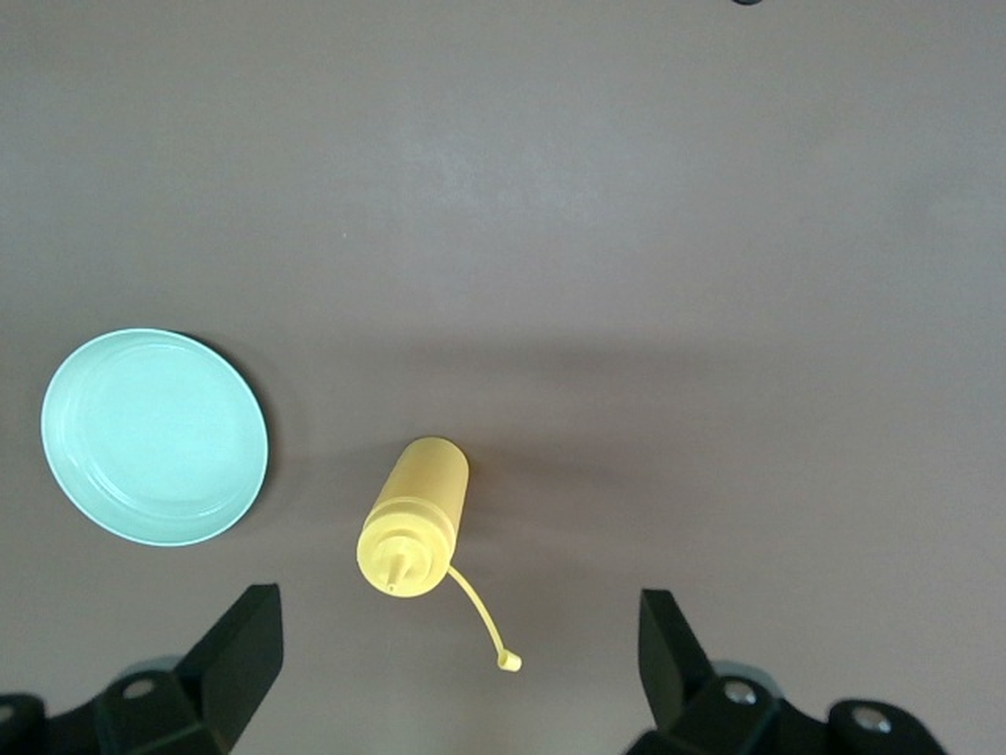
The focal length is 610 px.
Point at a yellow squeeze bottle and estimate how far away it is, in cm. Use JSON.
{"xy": [406, 543], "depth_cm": 39.0}
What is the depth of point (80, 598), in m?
0.589
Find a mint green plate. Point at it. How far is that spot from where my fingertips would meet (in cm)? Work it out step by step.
Where the fingertips would meet: pixel (466, 602), depth: about 16.4 cm
Mint green plate: pixel (154, 441), depth: about 54.9 cm
Forward = object depth - fingertip depth = 54.9 - 16.4 = 38.5 cm
Right of the fingertips: about -30.9 cm
Down from the fingertips: about -0.5 cm
Distance = sqrt(forward^2 + right^2 + down^2) = sqrt(38.5^2 + (-30.9)^2 + (-0.5)^2) = 49.4 cm
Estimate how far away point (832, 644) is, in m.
0.590
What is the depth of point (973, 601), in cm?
57.9
